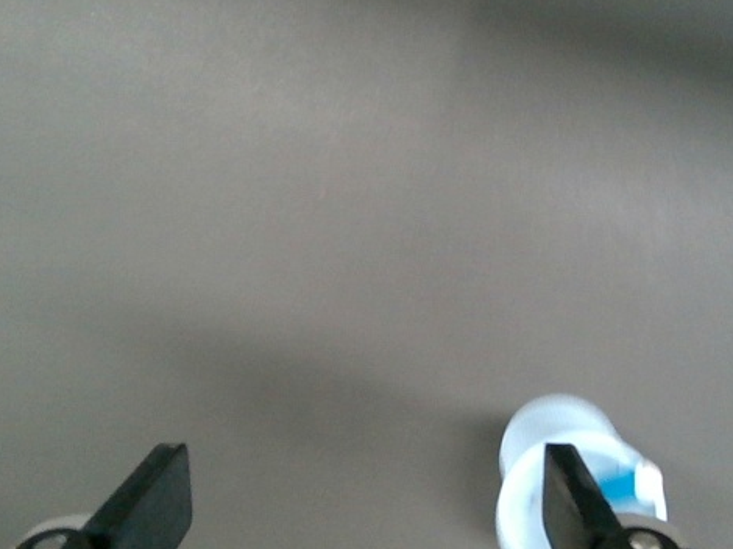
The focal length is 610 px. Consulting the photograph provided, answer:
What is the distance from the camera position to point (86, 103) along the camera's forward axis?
48.8 centimetres

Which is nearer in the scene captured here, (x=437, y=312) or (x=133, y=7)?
(x=437, y=312)

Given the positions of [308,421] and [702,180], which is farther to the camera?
[308,421]

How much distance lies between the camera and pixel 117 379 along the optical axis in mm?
490

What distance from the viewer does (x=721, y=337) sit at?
402 millimetres

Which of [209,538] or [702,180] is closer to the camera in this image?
[702,180]

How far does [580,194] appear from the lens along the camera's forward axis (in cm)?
41.7

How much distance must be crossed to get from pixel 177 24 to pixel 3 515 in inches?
16.69

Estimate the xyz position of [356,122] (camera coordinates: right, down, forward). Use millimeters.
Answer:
(-7, -113, 446)

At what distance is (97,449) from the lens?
496mm

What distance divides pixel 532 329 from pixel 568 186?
0.344ft

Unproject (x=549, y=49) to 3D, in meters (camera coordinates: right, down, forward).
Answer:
(0.131, -0.161, 0.418)

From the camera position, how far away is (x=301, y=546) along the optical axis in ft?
1.53

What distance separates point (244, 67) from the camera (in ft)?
1.51

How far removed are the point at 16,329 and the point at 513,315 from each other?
1.313 feet

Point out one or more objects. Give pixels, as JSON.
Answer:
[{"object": "blue cup", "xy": [537, 515]}]

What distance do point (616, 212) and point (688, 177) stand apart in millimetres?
54

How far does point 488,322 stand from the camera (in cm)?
43.2
